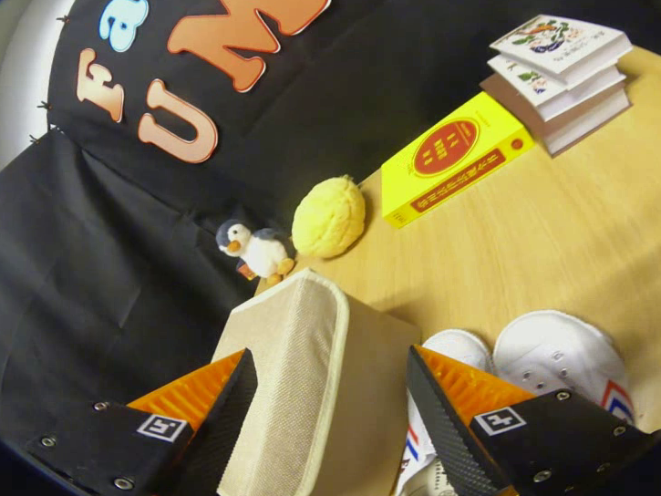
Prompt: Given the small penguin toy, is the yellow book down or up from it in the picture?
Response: up

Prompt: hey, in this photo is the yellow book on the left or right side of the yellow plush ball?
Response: right

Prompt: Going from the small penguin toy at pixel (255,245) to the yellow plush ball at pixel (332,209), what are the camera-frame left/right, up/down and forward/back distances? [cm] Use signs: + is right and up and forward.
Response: (18.9, 8.6, -21.4)

